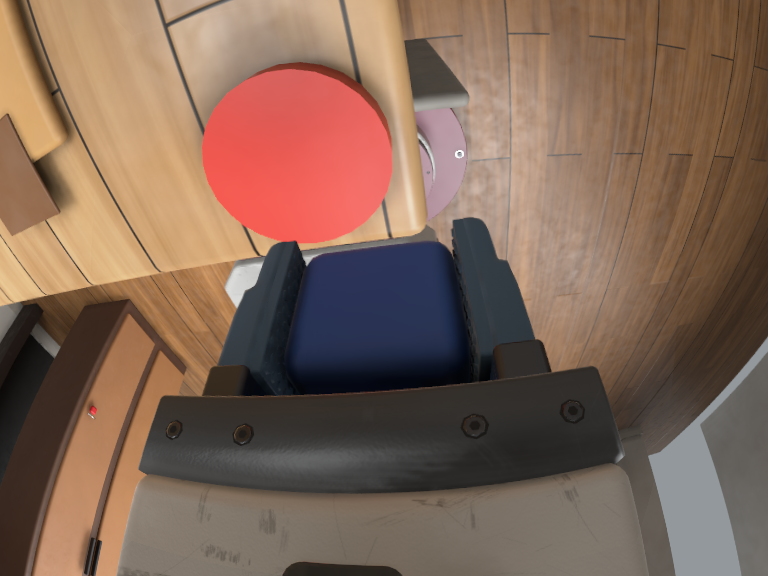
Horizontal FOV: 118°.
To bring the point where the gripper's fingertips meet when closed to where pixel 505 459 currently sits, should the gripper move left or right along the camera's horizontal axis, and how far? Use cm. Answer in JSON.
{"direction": "right", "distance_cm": 2.0}

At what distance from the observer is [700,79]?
2.671ft

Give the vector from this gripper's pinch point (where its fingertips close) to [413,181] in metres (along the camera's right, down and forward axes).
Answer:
(0.017, -0.054, 0.073)

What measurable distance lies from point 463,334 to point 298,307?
0.047m

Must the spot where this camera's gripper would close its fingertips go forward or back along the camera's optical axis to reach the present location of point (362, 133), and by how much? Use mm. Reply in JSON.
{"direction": "forward", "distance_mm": 34}

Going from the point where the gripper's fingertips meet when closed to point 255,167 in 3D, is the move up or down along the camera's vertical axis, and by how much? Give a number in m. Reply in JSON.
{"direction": "up", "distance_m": 0.056}

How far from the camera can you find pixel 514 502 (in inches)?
1.90

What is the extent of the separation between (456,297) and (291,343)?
4.6 cm

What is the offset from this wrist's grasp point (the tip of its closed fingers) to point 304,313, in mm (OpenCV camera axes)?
(-21, 13, -30)

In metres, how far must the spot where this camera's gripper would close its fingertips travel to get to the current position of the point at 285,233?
0.097

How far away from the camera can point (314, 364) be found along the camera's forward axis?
0.296 ft

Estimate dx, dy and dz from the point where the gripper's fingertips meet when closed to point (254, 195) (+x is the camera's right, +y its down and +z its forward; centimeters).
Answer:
(-6.9, -4.4, 5.7)

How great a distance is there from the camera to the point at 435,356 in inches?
3.41

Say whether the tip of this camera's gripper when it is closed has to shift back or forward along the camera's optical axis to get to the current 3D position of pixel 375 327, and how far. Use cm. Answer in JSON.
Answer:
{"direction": "back", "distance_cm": 3.8}

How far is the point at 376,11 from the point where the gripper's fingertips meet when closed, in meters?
0.121

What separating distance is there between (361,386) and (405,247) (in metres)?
0.045

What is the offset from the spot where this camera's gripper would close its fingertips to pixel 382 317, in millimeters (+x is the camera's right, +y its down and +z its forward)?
(0, 13, -36)

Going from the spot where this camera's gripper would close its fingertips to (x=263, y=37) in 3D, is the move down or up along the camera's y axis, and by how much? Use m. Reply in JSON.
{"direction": "up", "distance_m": 0.114}

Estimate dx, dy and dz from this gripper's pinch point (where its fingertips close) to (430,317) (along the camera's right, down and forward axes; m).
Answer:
(0.012, 0.013, -0.039)

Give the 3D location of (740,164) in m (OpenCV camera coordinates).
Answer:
(1.505, -0.521, 1.002)
